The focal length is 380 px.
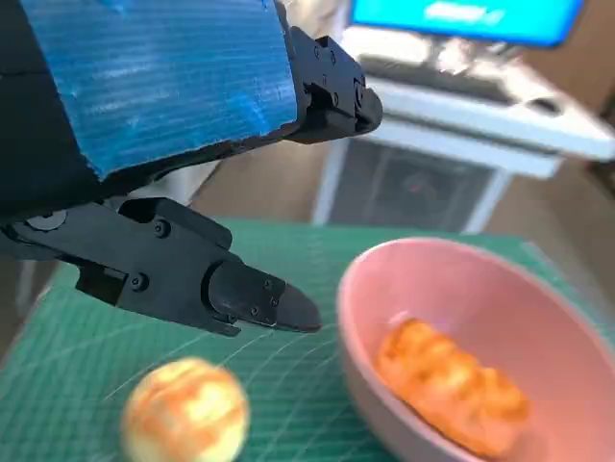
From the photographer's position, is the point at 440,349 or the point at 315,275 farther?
the point at 315,275

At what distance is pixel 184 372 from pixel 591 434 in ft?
0.834

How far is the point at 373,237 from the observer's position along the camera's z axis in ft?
1.624

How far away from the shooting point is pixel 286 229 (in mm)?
472

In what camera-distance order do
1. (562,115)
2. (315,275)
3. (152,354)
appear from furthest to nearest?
1. (562,115)
2. (315,275)
3. (152,354)

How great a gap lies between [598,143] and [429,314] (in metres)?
0.836

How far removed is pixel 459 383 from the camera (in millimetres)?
244

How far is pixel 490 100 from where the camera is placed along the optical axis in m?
0.916

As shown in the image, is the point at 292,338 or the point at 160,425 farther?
the point at 292,338

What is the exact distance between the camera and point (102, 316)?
32.3 cm

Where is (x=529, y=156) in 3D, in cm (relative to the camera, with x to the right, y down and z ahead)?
(55.2, -19.0, 92.2)

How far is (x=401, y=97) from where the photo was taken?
0.866 meters

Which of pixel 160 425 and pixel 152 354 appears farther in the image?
pixel 152 354

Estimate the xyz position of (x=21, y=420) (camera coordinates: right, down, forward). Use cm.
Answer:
(-18.8, 12.3, 24.7)

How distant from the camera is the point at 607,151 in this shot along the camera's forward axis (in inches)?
34.58

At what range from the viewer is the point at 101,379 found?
27.9cm

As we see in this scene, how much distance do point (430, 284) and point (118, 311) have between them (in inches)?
10.76

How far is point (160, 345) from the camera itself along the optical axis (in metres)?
0.312

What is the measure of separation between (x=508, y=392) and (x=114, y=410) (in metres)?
0.270

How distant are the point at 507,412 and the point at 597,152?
90.8 cm

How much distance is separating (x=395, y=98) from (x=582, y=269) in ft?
5.076

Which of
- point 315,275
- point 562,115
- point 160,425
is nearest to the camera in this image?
point 160,425

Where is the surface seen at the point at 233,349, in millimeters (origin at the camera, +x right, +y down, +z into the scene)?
(-62, 100, 324)
